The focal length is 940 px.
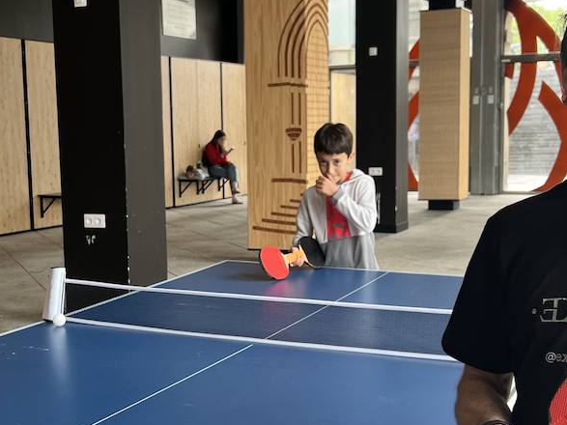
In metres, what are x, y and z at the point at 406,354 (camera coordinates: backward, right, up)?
(-2.88, 0.37, -0.43)

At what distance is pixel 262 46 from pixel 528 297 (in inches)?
358

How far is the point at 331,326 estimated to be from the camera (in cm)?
334

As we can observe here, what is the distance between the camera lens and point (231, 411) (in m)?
2.33

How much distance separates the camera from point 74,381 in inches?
103

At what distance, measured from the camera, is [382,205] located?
12.4 m

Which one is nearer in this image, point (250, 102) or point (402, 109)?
point (250, 102)

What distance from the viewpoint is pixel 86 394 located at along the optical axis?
2497 mm

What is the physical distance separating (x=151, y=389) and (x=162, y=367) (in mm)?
247

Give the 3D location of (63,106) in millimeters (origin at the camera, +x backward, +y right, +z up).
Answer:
(-6621, -1561, 747)

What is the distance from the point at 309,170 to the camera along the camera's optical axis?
10.2 metres

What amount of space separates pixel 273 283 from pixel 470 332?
2841mm

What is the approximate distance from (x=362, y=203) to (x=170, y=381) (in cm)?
230

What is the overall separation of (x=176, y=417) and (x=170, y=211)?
14.0 m

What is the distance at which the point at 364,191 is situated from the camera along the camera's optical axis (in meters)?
4.77

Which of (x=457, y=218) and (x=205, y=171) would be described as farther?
(x=205, y=171)

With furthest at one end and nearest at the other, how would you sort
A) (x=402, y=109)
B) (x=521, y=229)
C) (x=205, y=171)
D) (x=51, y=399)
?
(x=205, y=171), (x=402, y=109), (x=51, y=399), (x=521, y=229)

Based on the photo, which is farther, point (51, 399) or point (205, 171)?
point (205, 171)

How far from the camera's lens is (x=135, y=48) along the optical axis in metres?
6.51

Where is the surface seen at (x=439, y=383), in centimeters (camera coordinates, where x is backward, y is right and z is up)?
(-257, 42, -47)

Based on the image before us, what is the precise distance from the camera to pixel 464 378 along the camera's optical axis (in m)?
1.51

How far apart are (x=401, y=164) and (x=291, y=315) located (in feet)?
29.5

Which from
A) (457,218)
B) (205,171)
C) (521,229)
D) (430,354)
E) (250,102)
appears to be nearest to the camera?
(521,229)
